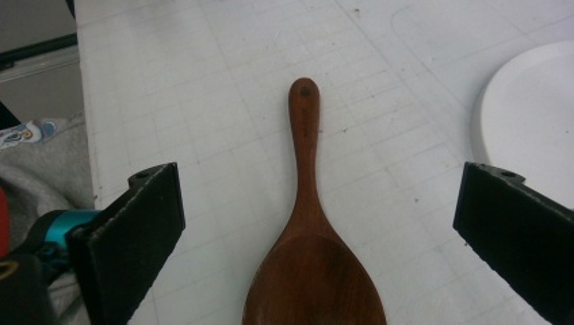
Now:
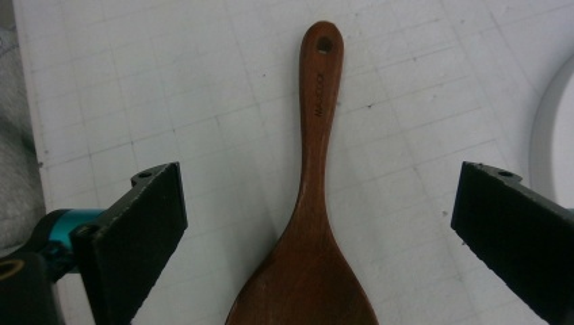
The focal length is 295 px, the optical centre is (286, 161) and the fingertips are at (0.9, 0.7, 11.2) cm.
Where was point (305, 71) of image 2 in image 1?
[292, 109]
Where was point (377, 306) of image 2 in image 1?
[374, 279]
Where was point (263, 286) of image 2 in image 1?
[275, 266]
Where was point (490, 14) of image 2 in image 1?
[422, 63]
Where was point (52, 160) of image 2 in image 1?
[104, 193]
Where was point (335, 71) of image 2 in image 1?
[314, 107]
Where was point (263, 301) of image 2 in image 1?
[277, 279]
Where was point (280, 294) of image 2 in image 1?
[291, 272]
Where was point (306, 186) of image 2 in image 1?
[301, 184]
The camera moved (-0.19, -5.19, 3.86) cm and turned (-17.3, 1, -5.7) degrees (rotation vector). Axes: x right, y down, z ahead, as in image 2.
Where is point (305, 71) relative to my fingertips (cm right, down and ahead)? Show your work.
Match in image 1: (292, 109)
Lens distortion: small
With the camera's turn undone = (292, 109) rotated by (17.3, -1, 5.7) degrees = (298, 10)
Parallax in y = 10 - 71 = -61 px
Pixels from centre = 10 - 161 = -151 px
Depth = (focal length * move down - pixels from centre * move ahead) / parallax = (295 * (-5.19) - (-151) * 3.86) / (-61) = (-1531.05 - (-582.86)) / (-61) = -948.19 / (-61) = 15.5 cm
Right of the camera = (x - centre x) * depth / focal length = (305 - 286) * 15.5 / 295 = 1.0 cm
Down from the camera = (y - centre y) * depth / focal length = (71 - 161) * 15.5 / 295 = -4.7 cm
From the fingertips = (right, down, depth) - fingertips = (1.0, -4.7, 15.5) - (0.9, 0.7, 11.2) = (0.1, -5.4, 4.3) cm
Between the fingers? no
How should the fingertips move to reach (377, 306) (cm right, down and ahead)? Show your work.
Match in image 1: (374, 279)
Lens distortion: small
With the camera's turn undone = (374, 279) rotated by (17.3, -1, 5.7) degrees = (355, 191)
Parallax in y = 191 - 306 = -115 px
Pixels from centre = 191 - 161 = 30 px
Depth = (focal length * move down - pixels from centre * move ahead) / parallax = (295 * (-5.19) - 30 * 3.86) / (-115) = (-1531.05 - 115.8) / (-115) = -1646.85 / (-115) = 14.3 cm
Right of the camera = (x - centre x) * depth / focal length = (377 - 286) * 14.3 / 295 = 4.4 cm
Down from the camera = (y - centre y) * depth / focal length = (306 - 161) * 14.3 / 295 = 7.0 cm
From the fingertips = (right, down, depth) - fingertips = (4.4, 7.0, 14.3) - (0.9, 0.7, 11.2) = (3.5, 6.3, 3.1) cm
Between the fingers? no
